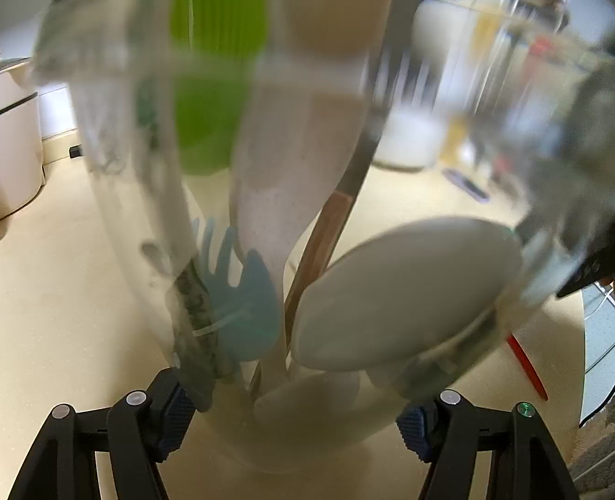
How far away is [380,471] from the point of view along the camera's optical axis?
0.11m

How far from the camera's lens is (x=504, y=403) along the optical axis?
0.483 feet

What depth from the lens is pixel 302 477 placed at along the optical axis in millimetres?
105

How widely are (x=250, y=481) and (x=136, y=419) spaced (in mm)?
78

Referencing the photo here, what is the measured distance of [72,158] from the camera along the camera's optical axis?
1.077 feet

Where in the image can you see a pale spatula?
(294, 175)

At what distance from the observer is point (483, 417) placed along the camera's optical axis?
64mm

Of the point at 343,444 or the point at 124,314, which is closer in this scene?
the point at 343,444

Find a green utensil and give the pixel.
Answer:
(217, 69)

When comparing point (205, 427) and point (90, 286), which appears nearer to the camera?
point (205, 427)

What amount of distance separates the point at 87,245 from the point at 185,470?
8.00 inches

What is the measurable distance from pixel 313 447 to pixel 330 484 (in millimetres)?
22

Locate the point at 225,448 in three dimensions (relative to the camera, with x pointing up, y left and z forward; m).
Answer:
(-0.097, 0.039, 0.110)

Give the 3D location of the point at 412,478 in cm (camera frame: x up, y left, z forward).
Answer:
(-12.0, -5.9, 10.8)

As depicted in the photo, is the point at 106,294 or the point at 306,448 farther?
the point at 106,294

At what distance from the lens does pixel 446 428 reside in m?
0.06

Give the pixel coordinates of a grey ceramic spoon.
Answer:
(400,295)

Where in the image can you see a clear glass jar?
(299, 433)

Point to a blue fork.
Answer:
[239, 303]

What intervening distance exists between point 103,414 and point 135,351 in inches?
3.46

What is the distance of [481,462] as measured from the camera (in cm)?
11.3

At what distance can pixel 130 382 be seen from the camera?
0.12 m
